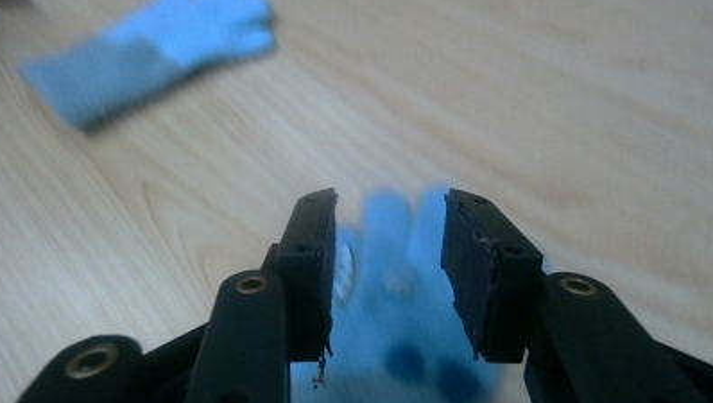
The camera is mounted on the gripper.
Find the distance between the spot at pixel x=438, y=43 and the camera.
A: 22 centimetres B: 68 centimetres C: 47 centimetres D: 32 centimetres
A: 22 centimetres
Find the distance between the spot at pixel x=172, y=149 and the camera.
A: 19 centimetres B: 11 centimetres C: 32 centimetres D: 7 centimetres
A: 19 centimetres
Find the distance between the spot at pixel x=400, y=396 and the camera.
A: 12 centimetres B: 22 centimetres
A: 12 centimetres
